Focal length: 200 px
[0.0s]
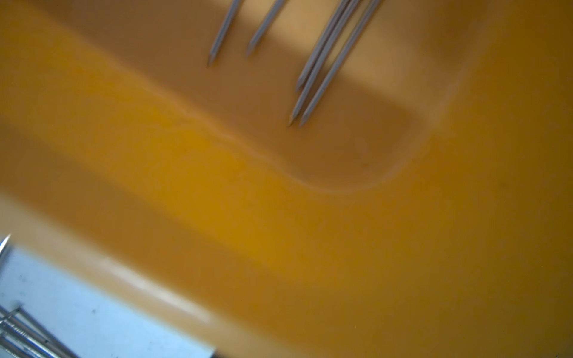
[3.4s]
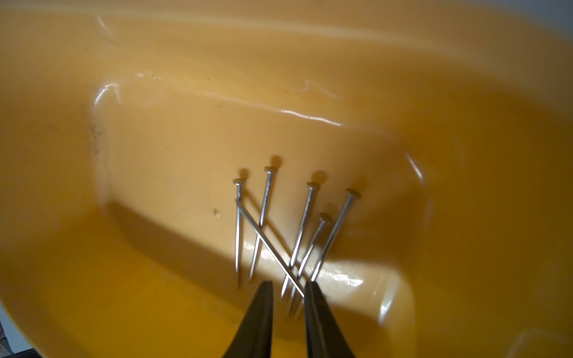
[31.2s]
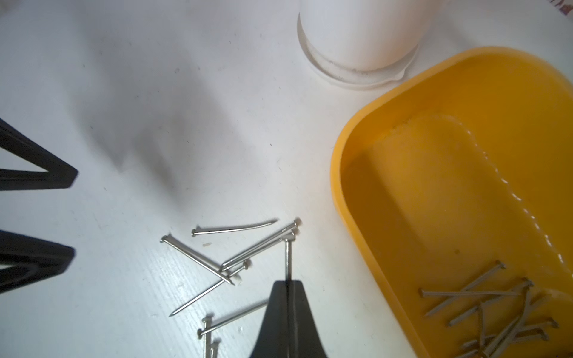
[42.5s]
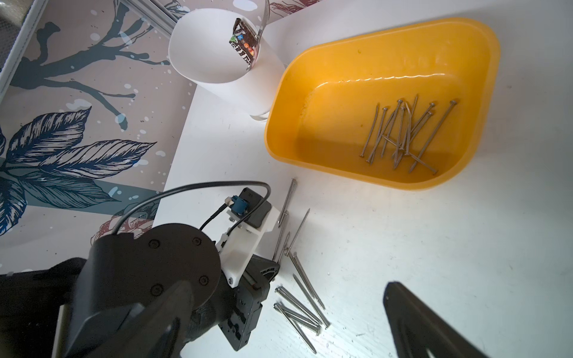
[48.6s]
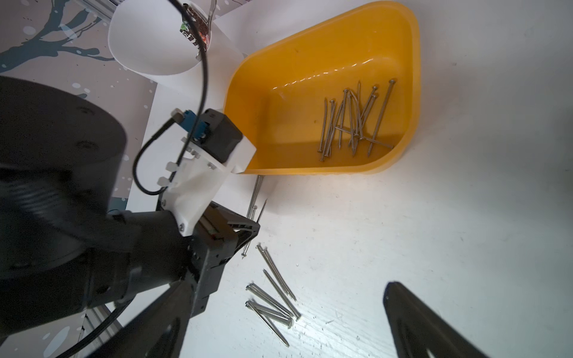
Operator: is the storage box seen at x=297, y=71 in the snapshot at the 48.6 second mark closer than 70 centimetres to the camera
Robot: yep
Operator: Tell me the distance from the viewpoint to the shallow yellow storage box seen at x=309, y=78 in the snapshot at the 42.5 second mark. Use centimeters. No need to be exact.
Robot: 33
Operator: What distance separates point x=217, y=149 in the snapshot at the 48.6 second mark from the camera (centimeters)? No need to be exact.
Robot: 15
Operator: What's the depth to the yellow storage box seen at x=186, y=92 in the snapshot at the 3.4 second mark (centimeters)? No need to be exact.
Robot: 11
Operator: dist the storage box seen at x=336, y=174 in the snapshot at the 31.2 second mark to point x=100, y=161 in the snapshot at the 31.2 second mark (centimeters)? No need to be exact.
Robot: 22
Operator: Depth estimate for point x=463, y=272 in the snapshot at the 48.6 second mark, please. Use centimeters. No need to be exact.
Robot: 18
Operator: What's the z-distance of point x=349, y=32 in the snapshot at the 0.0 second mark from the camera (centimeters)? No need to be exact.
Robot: 7
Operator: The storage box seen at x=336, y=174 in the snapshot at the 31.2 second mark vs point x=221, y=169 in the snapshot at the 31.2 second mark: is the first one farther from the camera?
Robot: nope
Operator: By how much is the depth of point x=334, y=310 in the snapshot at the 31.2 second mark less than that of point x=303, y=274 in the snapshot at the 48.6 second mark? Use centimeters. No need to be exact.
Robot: 9
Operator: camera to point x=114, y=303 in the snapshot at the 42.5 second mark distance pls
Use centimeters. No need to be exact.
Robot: 9
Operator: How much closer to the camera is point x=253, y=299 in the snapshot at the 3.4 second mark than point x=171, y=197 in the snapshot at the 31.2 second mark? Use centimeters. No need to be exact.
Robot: 10
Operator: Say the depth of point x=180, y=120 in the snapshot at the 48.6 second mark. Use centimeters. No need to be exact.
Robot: 14
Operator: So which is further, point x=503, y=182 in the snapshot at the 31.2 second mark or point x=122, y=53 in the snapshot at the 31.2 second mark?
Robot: point x=122, y=53 in the snapshot at the 31.2 second mark
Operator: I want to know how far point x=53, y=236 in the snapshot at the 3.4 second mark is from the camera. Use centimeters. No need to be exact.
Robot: 14
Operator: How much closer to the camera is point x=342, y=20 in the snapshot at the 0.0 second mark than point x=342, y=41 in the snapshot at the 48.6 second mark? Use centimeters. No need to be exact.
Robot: 18
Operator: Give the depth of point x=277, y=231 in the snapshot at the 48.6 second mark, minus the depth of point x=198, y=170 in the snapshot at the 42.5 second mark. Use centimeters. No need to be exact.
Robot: -22
